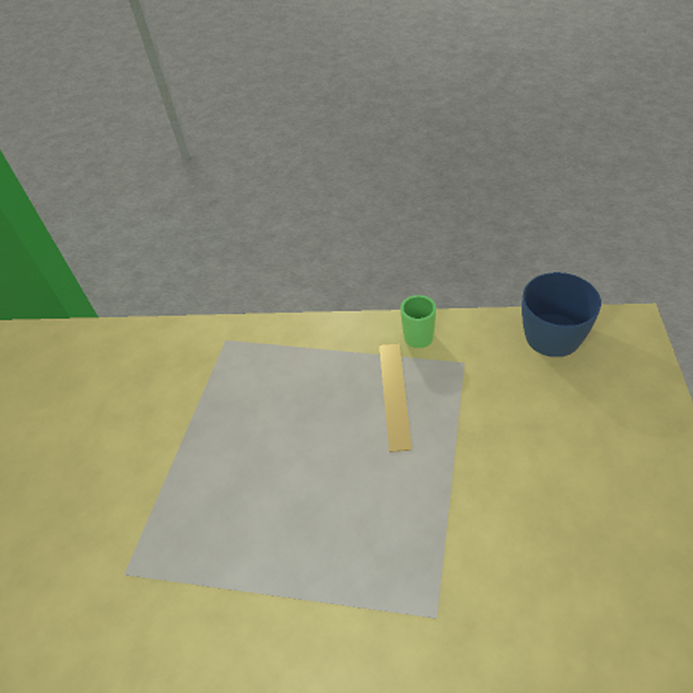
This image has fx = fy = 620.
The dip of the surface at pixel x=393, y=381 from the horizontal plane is 0 deg.
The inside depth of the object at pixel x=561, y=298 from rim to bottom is 3.1 in.
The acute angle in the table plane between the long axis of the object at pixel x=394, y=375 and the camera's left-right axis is 88 deg.
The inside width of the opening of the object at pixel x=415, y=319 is 1.8 in.
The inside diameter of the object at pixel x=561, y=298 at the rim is 4.4 in.
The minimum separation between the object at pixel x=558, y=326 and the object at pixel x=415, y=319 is 5.2 in.
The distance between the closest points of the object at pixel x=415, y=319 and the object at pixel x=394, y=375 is 0.4 in.
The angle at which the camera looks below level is 49 deg.
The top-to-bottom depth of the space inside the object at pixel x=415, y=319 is 2.6 in.
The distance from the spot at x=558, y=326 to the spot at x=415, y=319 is 8.3 in.
